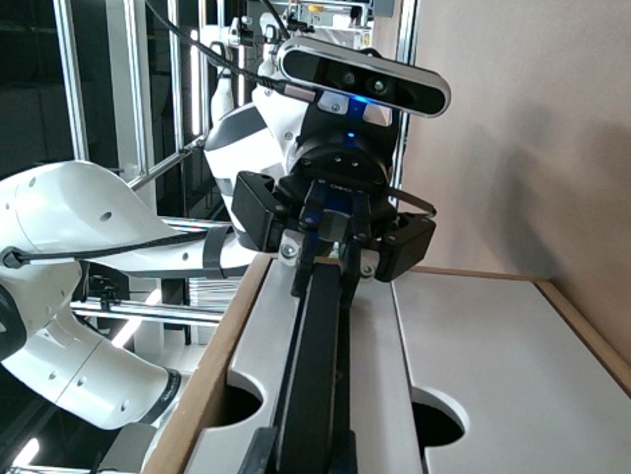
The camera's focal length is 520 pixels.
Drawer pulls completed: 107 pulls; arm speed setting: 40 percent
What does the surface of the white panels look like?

The white panels look smooth and plain.

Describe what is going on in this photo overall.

White robot arms with black joints stand near a metal frame, and one of them carries a dark gripper with a silver camera mounted on it. Beside them is a piece of furniture with white panels, rounded cutouts and light wooden edges. A plain beige surface fills the right side.

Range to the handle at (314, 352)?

180 mm

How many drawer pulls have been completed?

107 pulls have been completed.

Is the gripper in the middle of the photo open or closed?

Its fingers look nearly closed.

